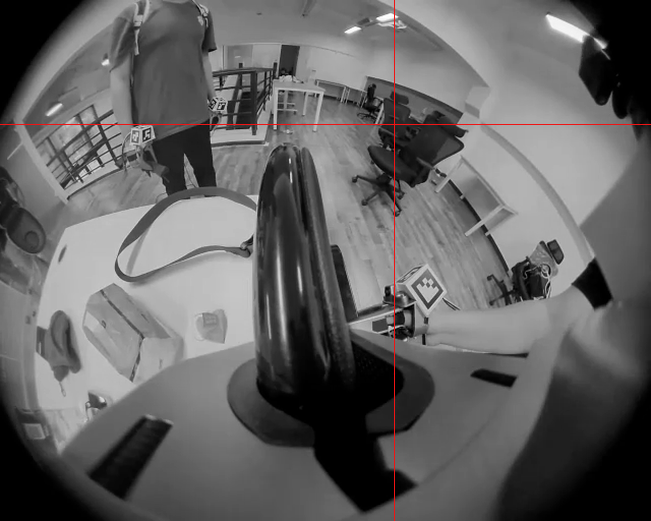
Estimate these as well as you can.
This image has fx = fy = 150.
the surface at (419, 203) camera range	1.9 metres
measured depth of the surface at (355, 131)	2.7 metres
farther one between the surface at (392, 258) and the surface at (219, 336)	The surface at (392, 258)
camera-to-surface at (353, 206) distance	1.5 metres
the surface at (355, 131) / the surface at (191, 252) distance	3.8 metres
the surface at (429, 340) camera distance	0.2 metres
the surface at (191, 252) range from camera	0.2 metres
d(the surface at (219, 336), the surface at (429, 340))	0.3 metres
